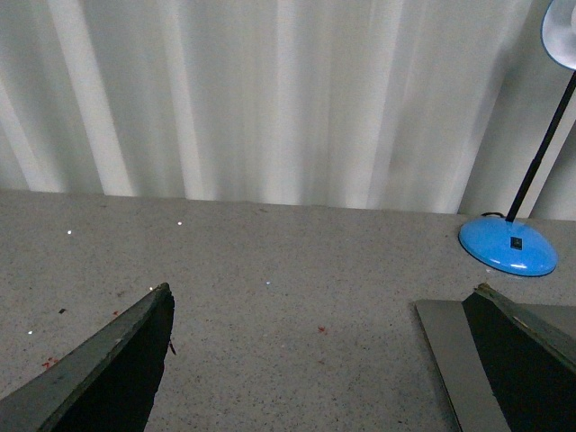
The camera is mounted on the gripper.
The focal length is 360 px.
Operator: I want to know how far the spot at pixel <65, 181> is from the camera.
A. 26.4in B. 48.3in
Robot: A
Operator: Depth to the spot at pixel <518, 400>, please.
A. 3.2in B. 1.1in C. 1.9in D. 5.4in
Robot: A
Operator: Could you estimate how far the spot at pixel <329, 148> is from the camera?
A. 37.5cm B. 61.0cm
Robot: B
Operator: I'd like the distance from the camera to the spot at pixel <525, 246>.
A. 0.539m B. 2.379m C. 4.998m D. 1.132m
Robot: A
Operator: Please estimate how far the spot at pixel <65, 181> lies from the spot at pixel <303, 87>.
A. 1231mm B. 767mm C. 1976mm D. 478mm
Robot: D
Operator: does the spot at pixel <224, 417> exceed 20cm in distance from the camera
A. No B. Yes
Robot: B
